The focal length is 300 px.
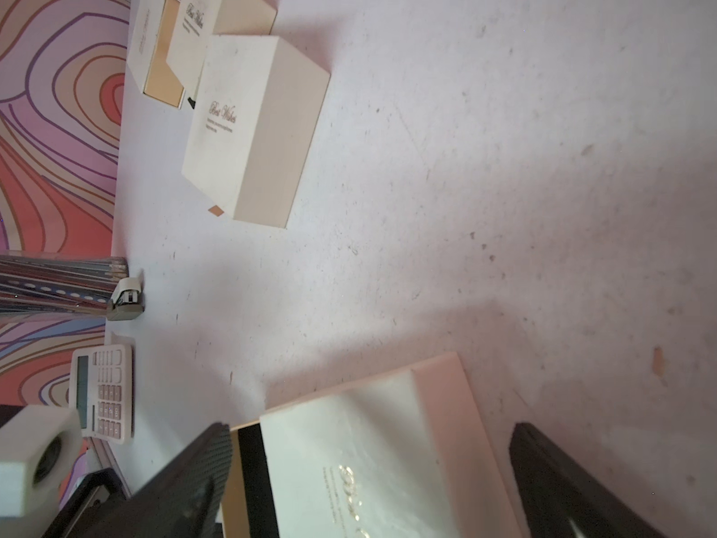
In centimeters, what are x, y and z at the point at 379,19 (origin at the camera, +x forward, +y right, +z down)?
(15.1, 1.1, -11.7)

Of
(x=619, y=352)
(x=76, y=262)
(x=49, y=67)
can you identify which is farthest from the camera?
(x=49, y=67)

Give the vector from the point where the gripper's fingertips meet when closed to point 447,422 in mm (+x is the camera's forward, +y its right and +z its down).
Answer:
(4, 25, -3)

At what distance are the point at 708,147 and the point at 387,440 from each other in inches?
4.71

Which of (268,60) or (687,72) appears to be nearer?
(687,72)

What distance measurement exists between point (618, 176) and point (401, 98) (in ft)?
0.302

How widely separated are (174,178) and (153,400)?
9.10 inches

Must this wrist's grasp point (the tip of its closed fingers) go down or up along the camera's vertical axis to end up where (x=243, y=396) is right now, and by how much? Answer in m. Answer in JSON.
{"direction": "down", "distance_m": 0.034}

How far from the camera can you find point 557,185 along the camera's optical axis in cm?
9.8

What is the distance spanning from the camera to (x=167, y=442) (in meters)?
0.314

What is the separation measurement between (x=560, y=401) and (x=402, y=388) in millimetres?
52

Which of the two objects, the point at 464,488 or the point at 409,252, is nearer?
the point at 464,488

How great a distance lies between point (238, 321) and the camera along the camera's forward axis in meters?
0.230

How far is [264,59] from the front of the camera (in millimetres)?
158

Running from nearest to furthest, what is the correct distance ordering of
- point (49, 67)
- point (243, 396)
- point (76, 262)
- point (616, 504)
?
1. point (616, 504)
2. point (243, 396)
3. point (76, 262)
4. point (49, 67)

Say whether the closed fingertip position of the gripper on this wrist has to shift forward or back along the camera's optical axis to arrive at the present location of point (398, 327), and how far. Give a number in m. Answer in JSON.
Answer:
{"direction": "forward", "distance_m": 0.041}

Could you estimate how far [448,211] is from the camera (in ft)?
0.401

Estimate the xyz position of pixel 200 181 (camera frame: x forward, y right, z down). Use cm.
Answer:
(20.4, -10.4, -5.4)

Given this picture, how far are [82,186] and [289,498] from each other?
2.090ft

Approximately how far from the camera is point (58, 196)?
1.692 feet

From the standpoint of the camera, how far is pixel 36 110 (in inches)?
19.30

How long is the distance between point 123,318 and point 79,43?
449 mm

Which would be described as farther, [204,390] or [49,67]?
[49,67]

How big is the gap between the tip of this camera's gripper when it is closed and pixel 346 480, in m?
0.028

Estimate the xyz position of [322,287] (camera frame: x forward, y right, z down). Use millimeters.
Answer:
(169, -20, 10)

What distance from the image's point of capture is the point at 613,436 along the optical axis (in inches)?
3.41

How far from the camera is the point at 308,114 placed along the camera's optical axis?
0.176 meters
